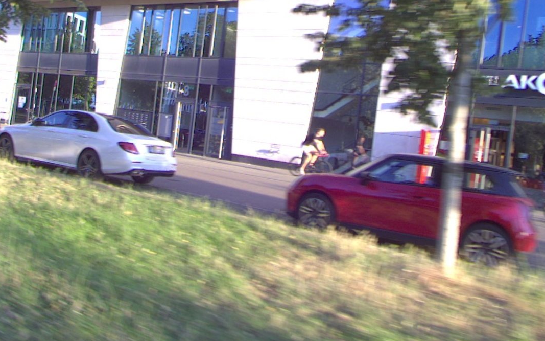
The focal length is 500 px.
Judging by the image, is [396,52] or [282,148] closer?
[396,52]

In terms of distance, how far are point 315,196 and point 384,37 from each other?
2.97 meters

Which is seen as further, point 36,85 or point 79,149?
point 36,85

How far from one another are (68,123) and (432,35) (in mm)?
8149

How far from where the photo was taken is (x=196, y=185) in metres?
13.2

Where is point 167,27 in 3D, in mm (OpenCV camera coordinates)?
(-5159, -6761, 24251)

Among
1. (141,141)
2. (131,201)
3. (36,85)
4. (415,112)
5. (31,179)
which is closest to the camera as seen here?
(415,112)

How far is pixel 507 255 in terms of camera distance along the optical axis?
6925 mm

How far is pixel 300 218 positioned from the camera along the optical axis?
822 cm

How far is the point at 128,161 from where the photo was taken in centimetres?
1011

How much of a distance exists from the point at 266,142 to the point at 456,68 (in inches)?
638

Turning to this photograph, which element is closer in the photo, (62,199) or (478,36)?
(478,36)

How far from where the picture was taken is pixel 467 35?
530cm

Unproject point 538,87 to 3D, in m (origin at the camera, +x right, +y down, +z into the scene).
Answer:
(8.59, -2.61, 16.62)

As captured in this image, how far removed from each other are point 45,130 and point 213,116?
1305 centimetres

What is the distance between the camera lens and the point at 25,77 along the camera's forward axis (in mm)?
29414

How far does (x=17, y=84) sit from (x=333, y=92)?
19553 mm

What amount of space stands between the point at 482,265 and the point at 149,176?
6659mm

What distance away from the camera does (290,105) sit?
20907mm

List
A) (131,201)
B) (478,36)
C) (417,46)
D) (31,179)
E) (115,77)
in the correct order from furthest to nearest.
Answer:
1. (115,77)
2. (31,179)
3. (131,201)
4. (417,46)
5. (478,36)

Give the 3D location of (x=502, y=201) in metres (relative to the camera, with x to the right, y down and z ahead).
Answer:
(3.11, 0.39, 7.03)

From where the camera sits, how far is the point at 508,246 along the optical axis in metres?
6.91

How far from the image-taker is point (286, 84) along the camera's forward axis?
20971 mm
